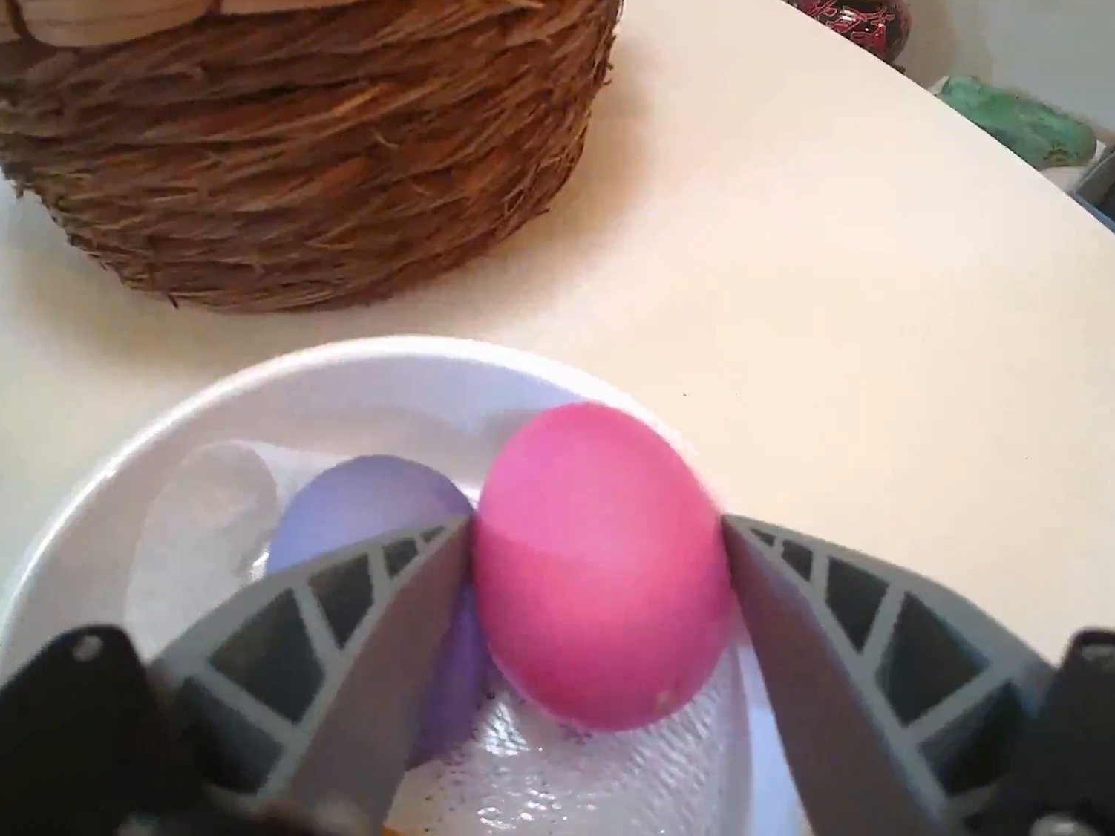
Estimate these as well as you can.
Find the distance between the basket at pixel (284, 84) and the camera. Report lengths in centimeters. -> Approx. 14.7 centimeters
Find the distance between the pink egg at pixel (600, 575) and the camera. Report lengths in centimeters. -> Approx. 10.6 centimeters
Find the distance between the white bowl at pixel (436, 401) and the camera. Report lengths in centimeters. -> Approx. 15.2 centimeters
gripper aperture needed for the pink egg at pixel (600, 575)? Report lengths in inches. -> Approx. 1.6 inches
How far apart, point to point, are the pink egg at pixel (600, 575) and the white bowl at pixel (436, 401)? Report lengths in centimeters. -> Approx. 6.1 centimeters
